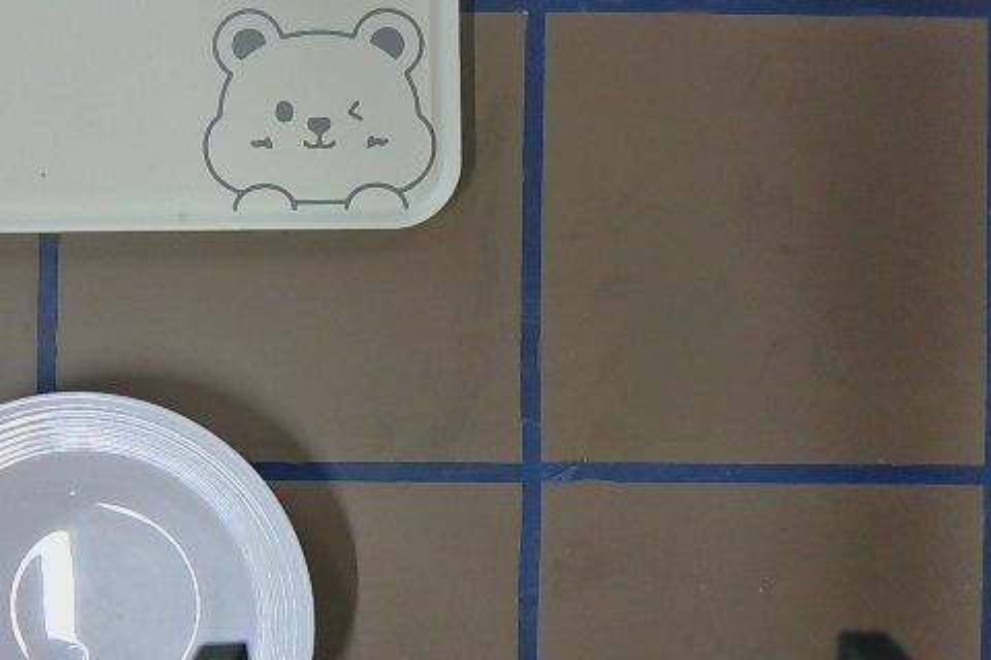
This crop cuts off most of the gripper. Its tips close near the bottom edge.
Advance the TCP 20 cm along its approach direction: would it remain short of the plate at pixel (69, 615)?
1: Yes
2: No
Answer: 1: Yes
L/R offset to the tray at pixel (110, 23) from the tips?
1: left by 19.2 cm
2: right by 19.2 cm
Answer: 1: left by 19.2 cm
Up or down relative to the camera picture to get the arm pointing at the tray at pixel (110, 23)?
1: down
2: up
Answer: 2: up
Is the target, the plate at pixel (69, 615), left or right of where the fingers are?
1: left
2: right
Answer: 1: left
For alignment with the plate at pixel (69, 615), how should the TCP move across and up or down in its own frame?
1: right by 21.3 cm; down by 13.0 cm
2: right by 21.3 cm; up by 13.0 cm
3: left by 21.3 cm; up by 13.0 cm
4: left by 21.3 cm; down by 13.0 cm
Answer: 4: left by 21.3 cm; down by 13.0 cm
